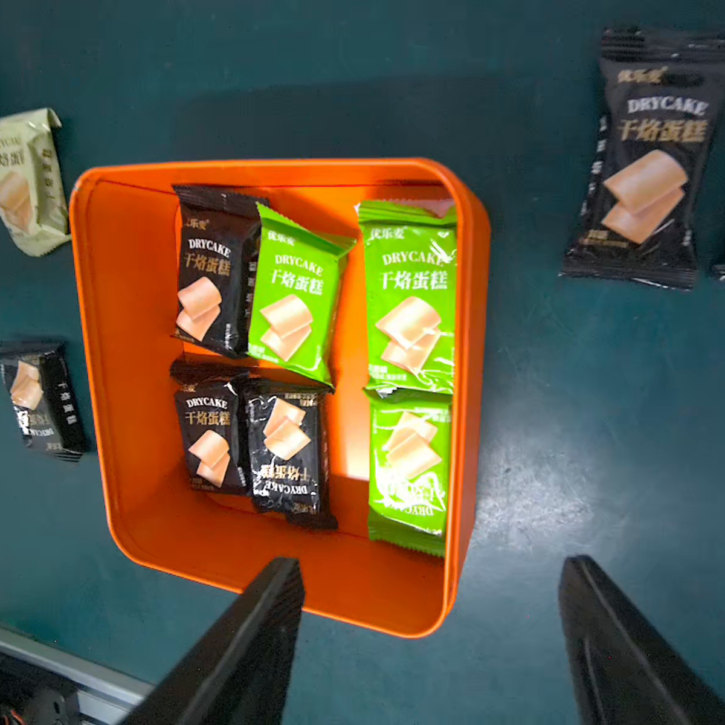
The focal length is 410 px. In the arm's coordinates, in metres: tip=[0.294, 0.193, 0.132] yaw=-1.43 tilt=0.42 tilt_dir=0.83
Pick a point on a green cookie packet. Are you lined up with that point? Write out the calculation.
Green cookie packet: pixel (301, 260)
Spot straight below the gripper: (491, 428)
Error right in the image: about -0.096 m
Error up in the image: about 0.079 m
Image right, in the arm's axes = (cos(yaw), sin(yaw)) = (cos(-1.43), sin(-1.43)) = (0.140, -0.990)
Image up, in the arm's axes = (-sin(yaw), cos(yaw)) = (0.990, 0.140)
Move = error right * image right + error up * image up = -0.096 * (0.140, -0.990) + 0.079 * (0.990, 0.140) = (0.065, 0.106) m
Goal = tip + move = (0.294, 0.193) + (0.065, 0.106) = (0.359, 0.299) m
Length of the move = sqrt(0.065^2 + 0.106^2) = 0.124 m
Lined up (within 0.02 m)? 0.124 >= 0.02, so no
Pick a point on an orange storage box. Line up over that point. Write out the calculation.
Orange storage box: pixel (374, 585)
Spot straight below the gripper: (491, 428)
Error right in the image: about -0.054 m
Error up in the image: about -0.073 m
Image right, in the arm's axes = (cos(yaw), sin(yaw)) = (cos(-1.43), sin(-1.43)) = (0.140, -0.990)
Image up, in the arm's axes = (-sin(yaw), cos(yaw)) = (0.990, 0.140)
Move = error right * image right + error up * image up = -0.054 * (0.140, -0.990) + (-0.073) * (0.990, 0.140) = (-0.080, 0.043) m
Goal = tip + move = (0.294, 0.193) + (-0.080, 0.043) = (0.214, 0.236) m
Length of the move = sqrt((-0.080)^2 + 0.043^2) = 0.091 m
Lined up already (within 0.02 m)? 0.091 >= 0.02, so no
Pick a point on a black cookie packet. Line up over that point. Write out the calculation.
Black cookie packet: pixel (31, 364)
Spot straight below the gripper: (491, 428)
Error right in the image: about -0.309 m
Error up in the image: about 0.019 m
Image right, in the arm's axes = (cos(yaw), sin(yaw)) = (cos(-1.43), sin(-1.43)) = (0.140, -0.990)
Image up, in the arm's axes = (-sin(yaw), cos(yaw)) = (0.990, 0.140)
Move = error right * image right + error up * image up = -0.309 * (0.140, -0.990) + 0.019 * (0.990, 0.140) = (-0.024, 0.309) m
Goal = tip + move = (0.294, 0.193) + (-0.024, 0.309) = (0.270, 0.502) m
Length of the move = sqrt((-0.024)^2 + 0.309^2) = 0.310 m
Lined up already (within 0.02 m)? 0.310 >= 0.02, so no
